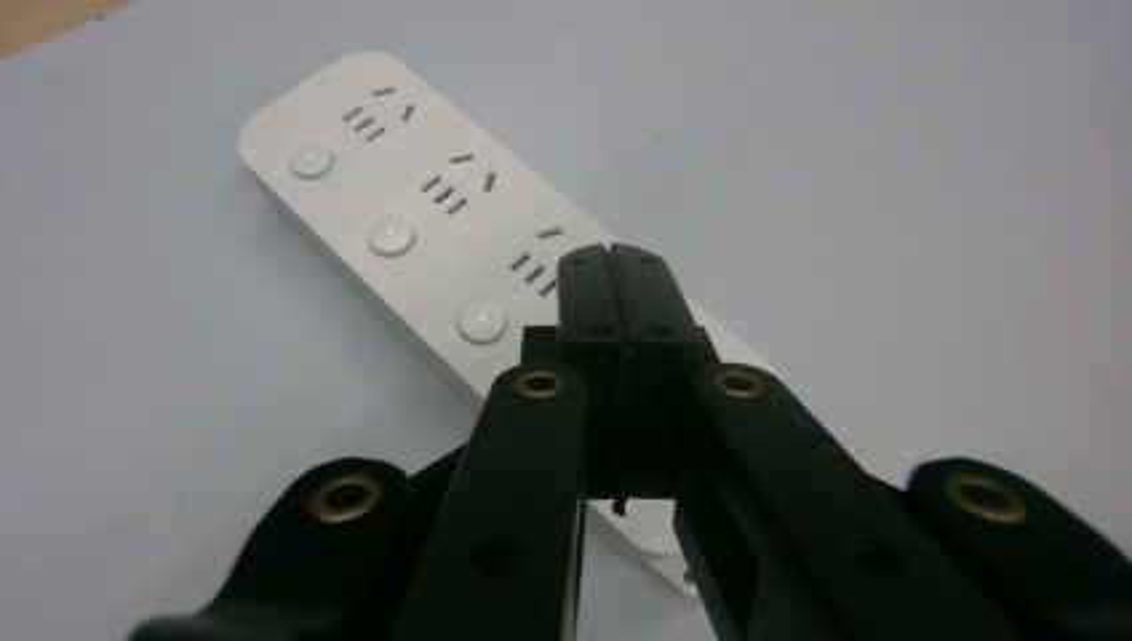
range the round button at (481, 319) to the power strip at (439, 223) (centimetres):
4
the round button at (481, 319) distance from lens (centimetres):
18
